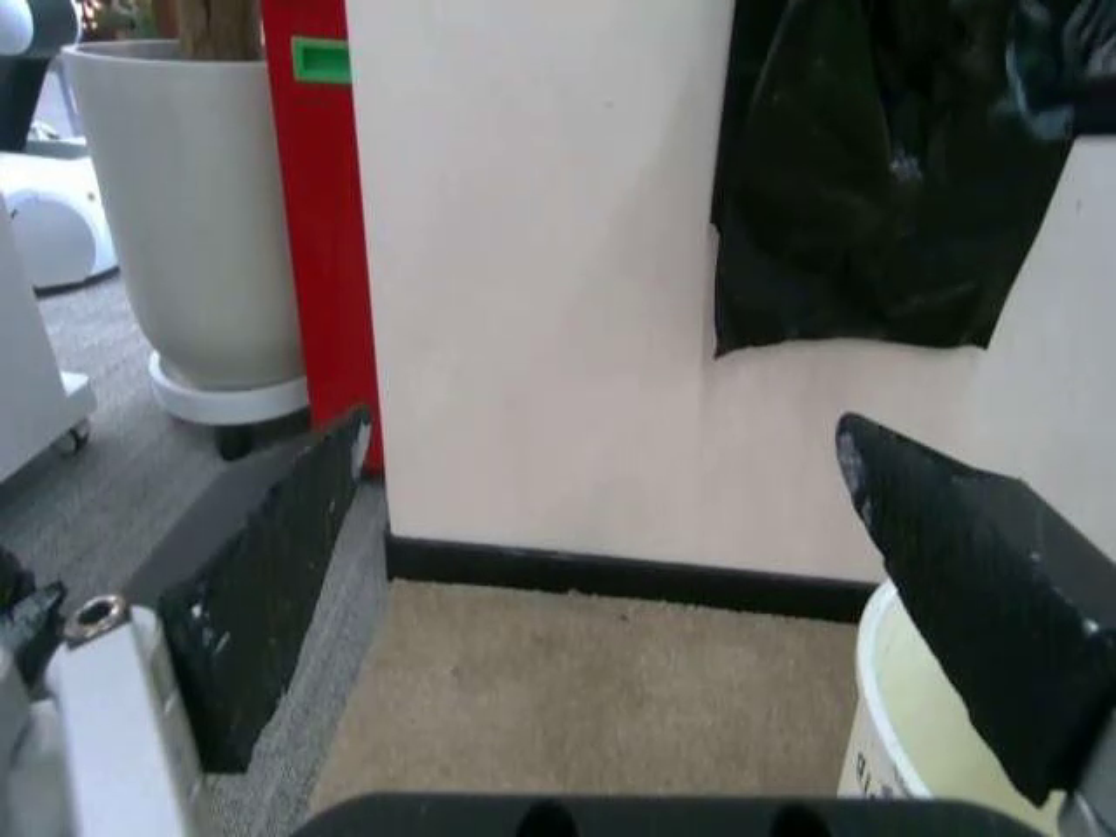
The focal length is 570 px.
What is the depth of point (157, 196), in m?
0.807
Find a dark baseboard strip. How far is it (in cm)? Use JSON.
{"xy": [447, 562], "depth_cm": 79.8}
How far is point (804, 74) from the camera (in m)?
0.523
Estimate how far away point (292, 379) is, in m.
1.008
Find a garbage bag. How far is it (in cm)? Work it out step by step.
Location: (897, 135)
Endpoints: (717, 176), (1059, 176)
Size in pixels = 1059 - 717 = 342 px
Real size ~ 31.4 cm
Distance from the camera = focal length * real size / size in pixels = 570 * 31.4 / 342 = 52.3 cm
